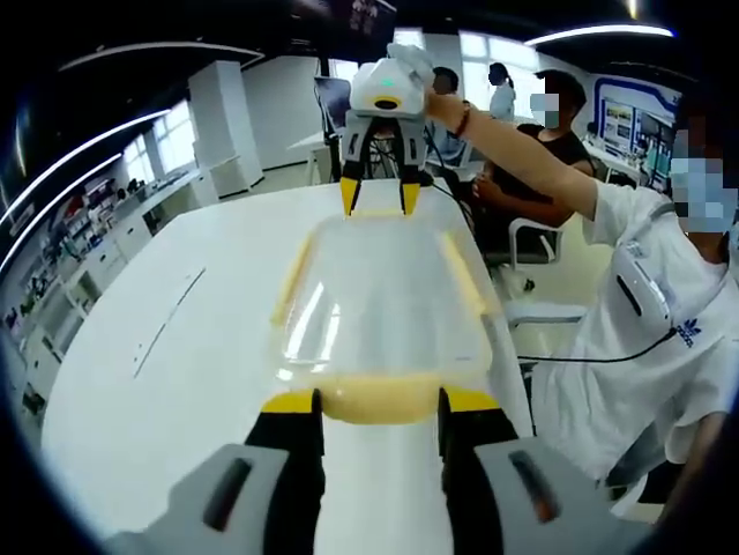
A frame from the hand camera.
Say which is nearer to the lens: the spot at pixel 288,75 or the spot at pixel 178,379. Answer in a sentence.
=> Between the spot at pixel 288,75 and the spot at pixel 178,379, the one that comes first in depth is the spot at pixel 178,379.
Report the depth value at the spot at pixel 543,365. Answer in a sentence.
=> Along the camera's viewing axis, the spot at pixel 543,365 is 0.422 metres out.
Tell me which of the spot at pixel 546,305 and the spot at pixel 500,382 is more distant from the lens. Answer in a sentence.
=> Comparing the spot at pixel 546,305 with the spot at pixel 500,382, the object at greater depth is the spot at pixel 546,305.
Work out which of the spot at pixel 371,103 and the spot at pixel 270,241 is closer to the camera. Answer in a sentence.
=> The spot at pixel 371,103 and the spot at pixel 270,241 differ in depth, and the closer of them is the spot at pixel 371,103.
